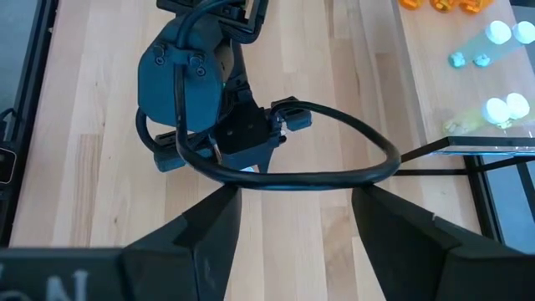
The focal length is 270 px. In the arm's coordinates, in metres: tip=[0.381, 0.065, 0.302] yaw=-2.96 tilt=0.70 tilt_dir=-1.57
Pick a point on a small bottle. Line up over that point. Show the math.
Small bottle: at (493, 37)
Going straight down, the gripper lands at: (293, 195)
Error right in the image ~ 0.269 m
Error up in the image ~ 0.206 m
Image right, in the arm's axes = (cos(yaw), sin(yaw)) = (cos(-2.96), sin(-2.96)) = (-0.984, -0.181)
Image up, in the arm's axes = (-sin(yaw), cos(yaw)) = (0.181, -0.984)
Move = error right * image right + error up * image up = 0.269 * (-0.984, -0.181) + 0.206 * (0.181, -0.984) = (-0.227, -0.251) m
Goal = tip + move = (0.381, 0.065) + (-0.227, -0.251) = (0.154, -0.186) m
Distance to move = sqrt((-0.227)**2 + (-0.251)**2) = 0.338 m
Already lined up (within 0.02 m)? 0.338 >= 0.02, so no
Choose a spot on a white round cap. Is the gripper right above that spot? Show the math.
White round cap: at (517, 101)
Going straight down, the gripper lands at: (293, 195)
Error right in the image ~ 0.273 m
Error up in the image ~ 0.124 m
Image right, in the arm's axes = (cos(yaw), sin(yaw)) = (cos(-2.96), sin(-2.96)) = (-0.984, -0.181)
Image up, in the arm's axes = (-sin(yaw), cos(yaw)) = (0.181, -0.984)
Move = error right * image right + error up * image up = 0.273 * (-0.984, -0.181) + 0.124 * (0.181, -0.984) = (-0.246, -0.171) m
Goal = tip + move = (0.381, 0.065) + (-0.246, -0.171) = (0.135, -0.106) m
Distance to move = sqrt((-0.246)**2 + (-0.171)**2) = 0.300 m
Lined up (within 0.02 m)? 0.300 >= 0.02, so no
